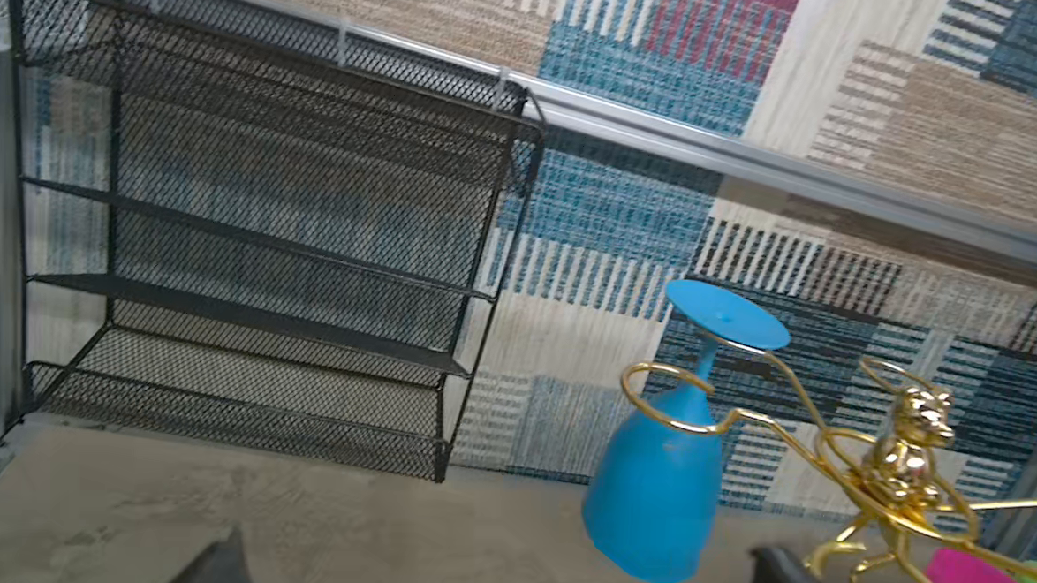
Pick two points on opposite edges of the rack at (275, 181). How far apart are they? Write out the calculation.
Real size ≈ 39.2 cm
Edge pixels: (20, 179), (508, 263)
Size in the image = sqrt((508 - 20)^2 + (263 - 179)^2) = 495 px
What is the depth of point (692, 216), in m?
0.613
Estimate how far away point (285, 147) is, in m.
0.538
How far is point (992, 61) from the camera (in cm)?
57.8
